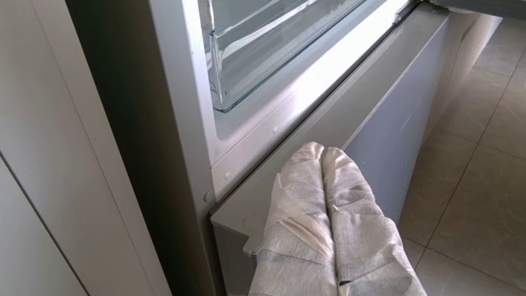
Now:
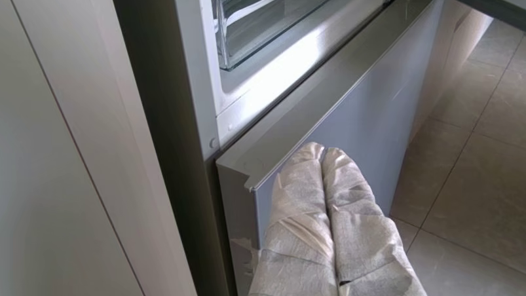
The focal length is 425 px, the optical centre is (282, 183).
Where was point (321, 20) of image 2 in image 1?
[327, 47]
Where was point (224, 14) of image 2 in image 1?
[218, 47]
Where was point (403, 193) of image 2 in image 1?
[408, 210]
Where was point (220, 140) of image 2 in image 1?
[215, 192]
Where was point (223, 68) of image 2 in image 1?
[218, 109]
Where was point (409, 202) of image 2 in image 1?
[414, 219]
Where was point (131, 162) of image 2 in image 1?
[111, 229]
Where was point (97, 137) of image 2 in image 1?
[67, 210]
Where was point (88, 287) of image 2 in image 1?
out of view
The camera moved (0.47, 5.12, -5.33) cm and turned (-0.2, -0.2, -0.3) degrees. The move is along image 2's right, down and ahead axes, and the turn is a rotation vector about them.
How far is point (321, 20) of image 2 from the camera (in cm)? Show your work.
In image 1: (327, 47)
Lens distortion: small
With the camera's turn undone = (327, 47) rotated by (0.2, 0.2, 0.3) degrees = (329, 46)
Parallax in y = 46 - 20 = 26 px
Pixels from centre = 46 - 183 = -137 px
Depth = (focal length · move down - pixels from centre · move ahead) / parallax = (425 · 5.12 - (-137) · (-5.33)) / 26 = (2176 - 730.21) / 26 = 1445.79 / 26 = 55.6 cm
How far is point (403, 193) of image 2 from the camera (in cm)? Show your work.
In image 1: (408, 210)
Lens distortion: small
With the camera's turn undone = (408, 210) rotated by (0.2, 0.2, 0.3) degrees = (409, 209)
Parallax in y = 209 - 193 = 16 px
Pixels from centre = 209 - 183 = 26 px
Depth = (focal length · move down - pixels from centre · move ahead) / parallax = (425 · 5.12 - 26 · (-5.33)) / 16 = (2176 - (-138.58)) / 16 = 2314.58 / 16 = 144.7 cm
